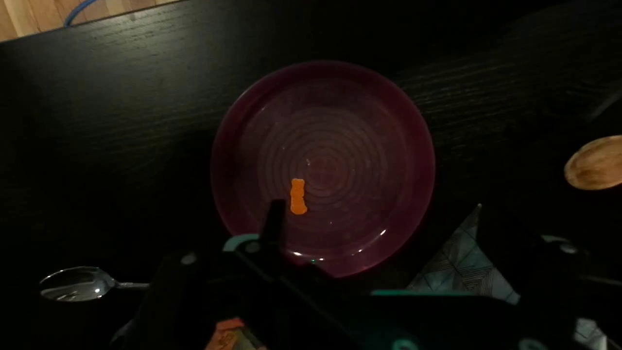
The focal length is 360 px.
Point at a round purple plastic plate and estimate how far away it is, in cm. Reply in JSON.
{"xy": [415, 160], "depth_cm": 30.6}
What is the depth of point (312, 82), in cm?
29.1
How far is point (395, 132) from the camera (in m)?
0.305
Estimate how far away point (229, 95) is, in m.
0.295
